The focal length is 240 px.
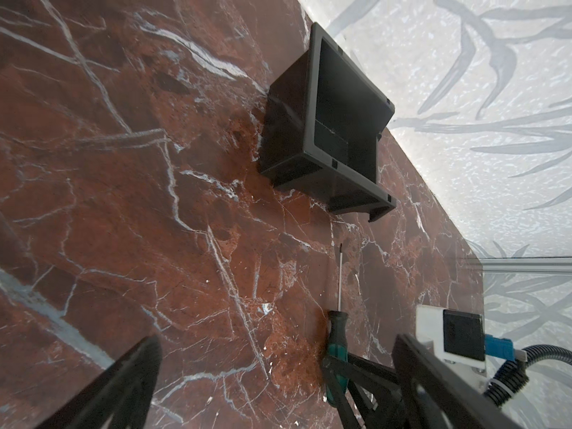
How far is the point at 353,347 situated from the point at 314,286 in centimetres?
10.0

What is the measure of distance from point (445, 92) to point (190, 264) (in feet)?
1.56

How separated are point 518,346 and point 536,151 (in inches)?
20.35

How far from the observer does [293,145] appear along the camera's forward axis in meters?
0.20

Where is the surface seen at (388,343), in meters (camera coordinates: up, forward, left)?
(-0.176, 0.361, -0.150)

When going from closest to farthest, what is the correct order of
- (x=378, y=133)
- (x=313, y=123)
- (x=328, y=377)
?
(x=313, y=123) → (x=328, y=377) → (x=378, y=133)

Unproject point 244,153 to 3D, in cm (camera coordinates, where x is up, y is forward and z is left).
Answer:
(5.6, 23.7, 4.1)

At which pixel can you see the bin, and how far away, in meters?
(283,122), 0.223 meters

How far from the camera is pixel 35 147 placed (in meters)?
0.14

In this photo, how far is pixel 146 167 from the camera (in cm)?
17.7

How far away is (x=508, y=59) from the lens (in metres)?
0.36

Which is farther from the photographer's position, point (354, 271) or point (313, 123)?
point (354, 271)

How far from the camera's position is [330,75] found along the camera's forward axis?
0.821ft

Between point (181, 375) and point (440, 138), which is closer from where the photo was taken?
point (181, 375)

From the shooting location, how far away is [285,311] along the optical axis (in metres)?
0.24

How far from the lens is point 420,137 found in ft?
1.64

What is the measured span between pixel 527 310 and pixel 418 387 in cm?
89.5

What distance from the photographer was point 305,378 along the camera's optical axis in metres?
0.25
